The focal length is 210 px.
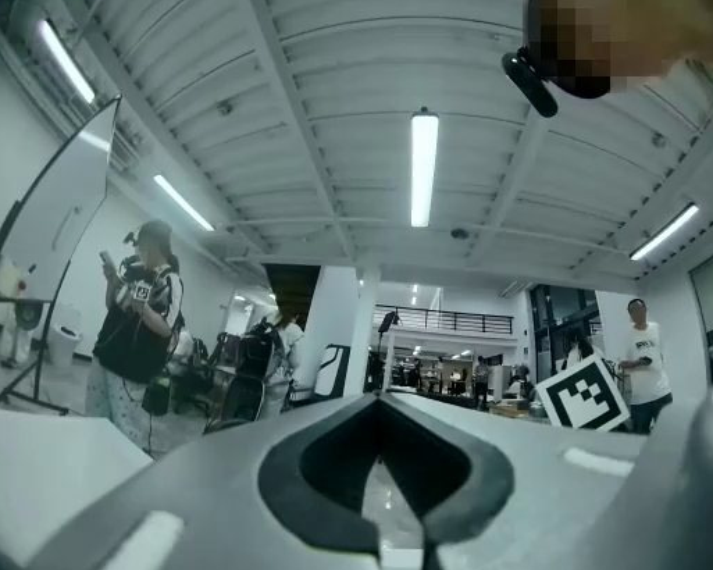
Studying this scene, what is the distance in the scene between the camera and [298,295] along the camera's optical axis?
13.960ft

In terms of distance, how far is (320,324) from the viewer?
328.7 cm

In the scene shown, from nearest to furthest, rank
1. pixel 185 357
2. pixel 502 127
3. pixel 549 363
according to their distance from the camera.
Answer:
1. pixel 502 127
2. pixel 185 357
3. pixel 549 363

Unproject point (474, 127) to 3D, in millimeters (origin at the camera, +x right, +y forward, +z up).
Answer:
(911, 1282, 1268)

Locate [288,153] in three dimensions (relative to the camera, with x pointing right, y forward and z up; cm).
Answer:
(-70.7, 190.0, 133.0)

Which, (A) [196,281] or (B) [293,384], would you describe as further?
(A) [196,281]

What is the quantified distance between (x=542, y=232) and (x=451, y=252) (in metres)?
1.298

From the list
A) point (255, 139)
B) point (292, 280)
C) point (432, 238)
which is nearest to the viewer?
point (255, 139)

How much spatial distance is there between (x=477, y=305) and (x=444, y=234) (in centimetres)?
434.7

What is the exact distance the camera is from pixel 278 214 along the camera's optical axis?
9.405 feet

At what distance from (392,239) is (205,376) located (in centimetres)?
317.9

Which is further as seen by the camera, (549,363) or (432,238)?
(549,363)

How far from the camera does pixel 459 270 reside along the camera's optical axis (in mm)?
2864

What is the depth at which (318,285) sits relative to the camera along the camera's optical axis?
339.2 cm

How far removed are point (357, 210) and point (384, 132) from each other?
107.9cm

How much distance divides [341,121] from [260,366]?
2037 millimetres

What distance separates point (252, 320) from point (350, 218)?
3.241 meters

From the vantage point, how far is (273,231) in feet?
10.708

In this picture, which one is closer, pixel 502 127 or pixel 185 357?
pixel 502 127

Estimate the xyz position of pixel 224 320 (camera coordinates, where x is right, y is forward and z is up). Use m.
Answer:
(-2.727, 3.953, -0.717)

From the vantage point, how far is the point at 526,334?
17.280 feet

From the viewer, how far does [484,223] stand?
221.3 cm

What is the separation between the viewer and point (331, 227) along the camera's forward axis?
2.927 meters
